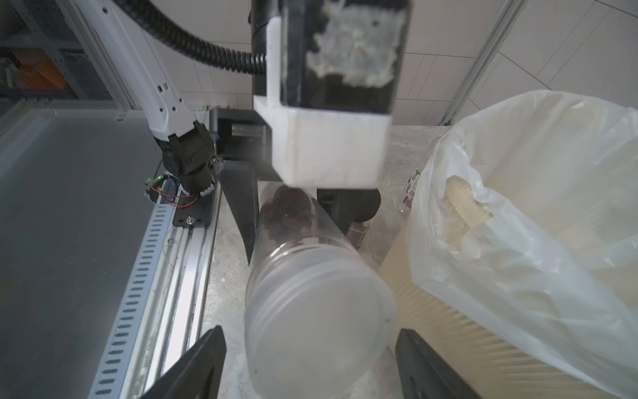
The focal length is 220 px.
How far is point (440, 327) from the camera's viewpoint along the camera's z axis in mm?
223

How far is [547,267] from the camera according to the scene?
0.368 ft

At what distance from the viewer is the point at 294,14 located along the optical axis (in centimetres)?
4.7

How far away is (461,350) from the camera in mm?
209

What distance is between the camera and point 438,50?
0.629m

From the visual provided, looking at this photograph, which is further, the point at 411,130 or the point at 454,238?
the point at 411,130

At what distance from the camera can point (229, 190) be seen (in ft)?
0.456

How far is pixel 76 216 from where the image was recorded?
1.467ft

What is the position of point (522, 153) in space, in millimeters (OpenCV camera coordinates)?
(258, -66, 269)

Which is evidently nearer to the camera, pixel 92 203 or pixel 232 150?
pixel 232 150

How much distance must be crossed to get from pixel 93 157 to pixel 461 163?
74.3 cm

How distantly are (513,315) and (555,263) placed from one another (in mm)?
41

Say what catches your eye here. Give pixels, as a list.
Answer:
- labelled container [412,182]
- translucent lid [319,310]
- moldy dried flower tea [286,210]

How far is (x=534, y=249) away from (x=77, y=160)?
798 mm

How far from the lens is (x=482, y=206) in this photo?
13.4 cm

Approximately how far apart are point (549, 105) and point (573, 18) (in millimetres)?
434

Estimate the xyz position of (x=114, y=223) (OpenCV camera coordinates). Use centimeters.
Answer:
(-38.9, 2.1, 44.6)

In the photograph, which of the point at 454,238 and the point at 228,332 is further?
the point at 228,332
